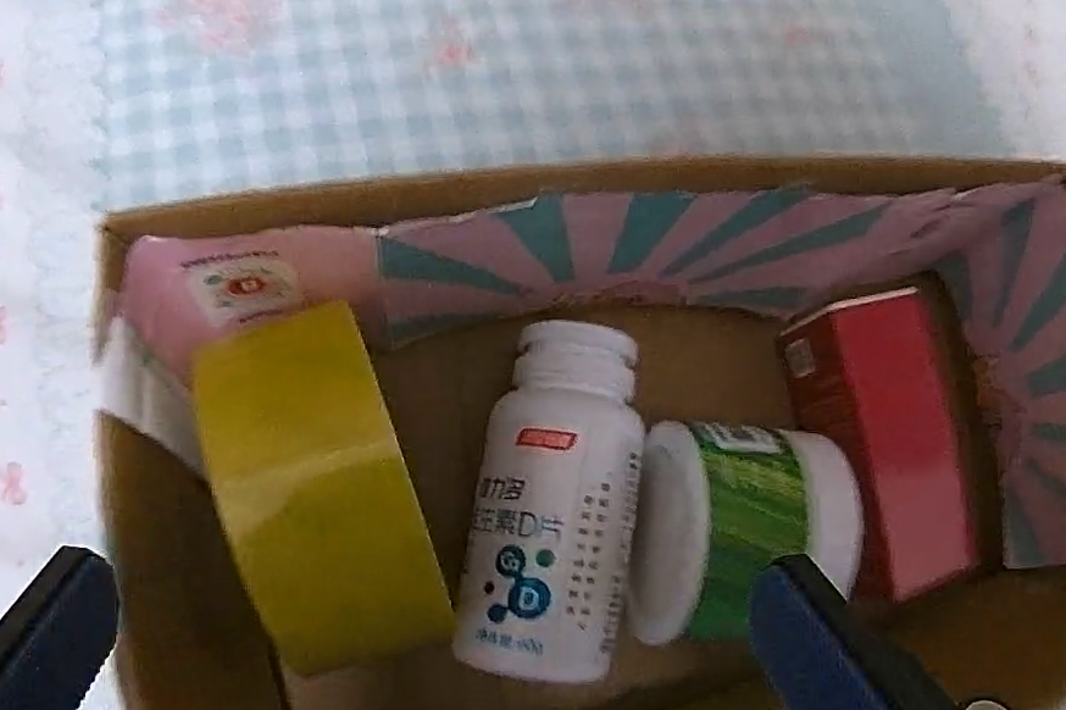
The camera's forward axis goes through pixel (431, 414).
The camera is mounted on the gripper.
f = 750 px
Give the yellow tape roll's coordinates in the camera frame, in inches, with axes x forward, y right, z down. -> (6.3, -0.9, 1.4)
